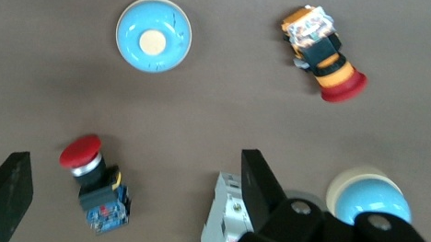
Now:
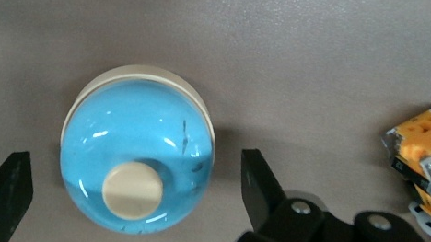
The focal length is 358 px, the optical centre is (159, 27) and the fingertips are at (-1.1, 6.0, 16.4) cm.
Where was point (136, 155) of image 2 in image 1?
[153, 27]
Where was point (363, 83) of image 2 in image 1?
out of view
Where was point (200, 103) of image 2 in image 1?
[181, 10]
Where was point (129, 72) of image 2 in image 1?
out of view
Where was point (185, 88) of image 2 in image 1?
[173, 3]
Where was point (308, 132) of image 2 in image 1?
[239, 25]
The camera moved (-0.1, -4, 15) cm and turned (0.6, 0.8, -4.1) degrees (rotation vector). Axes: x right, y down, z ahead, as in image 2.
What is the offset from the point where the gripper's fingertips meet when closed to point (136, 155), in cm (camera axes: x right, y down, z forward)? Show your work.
In image 1: (153, 27)
Lens distortion: small
With the camera's turn undone = (153, 27) rotated by (-0.6, -0.8, 4.1) degrees = (148, 30)
Disparity in y = 30 − 155 = -125 px
Pixels from centre = 30 − 27 = 3 px
Depth = (focal length × move down − pixels from centre × move ahead) / disparity = (358 × (-4) − 3 × 15) / (-125) = (-1432 − 45) / (-125) = -1477 / (-125) = 11.8 cm
Right of the camera = (x − centre x) × depth / focal length = (136 − 159) × 11.8 / 358 = -0.8 cm
Down from the camera = (y − centre y) × depth / focal length = (155 − 27) × 11.8 / 358 = 4.2 cm
Offset = (right, down, depth) − fingertips = (-0.8, 4.2, 11.8) − (-1.1, 6.0, 16.4) = (0.3, -1.8, -4.6) cm
Between the fingers? no
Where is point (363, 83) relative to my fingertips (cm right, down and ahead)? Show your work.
In image 1: out of view, so can't triangulate
Depth by eye ≈ 15.2 cm
Right of the camera = (x − centre x) × depth / focal length = (363 − 159) × 15.2 / 358 = 8.7 cm
Down from the camera = (y − centre y) × depth / focal length = (83 − 27) × 15.2 / 358 = 2.4 cm
Offset = (right, down, depth) − fingertips = (8.7, 2.4, 15.2) − (-1.1, 6.0, 16.4) = (9.8, -3.6, -1.2) cm
Between the fingers? no
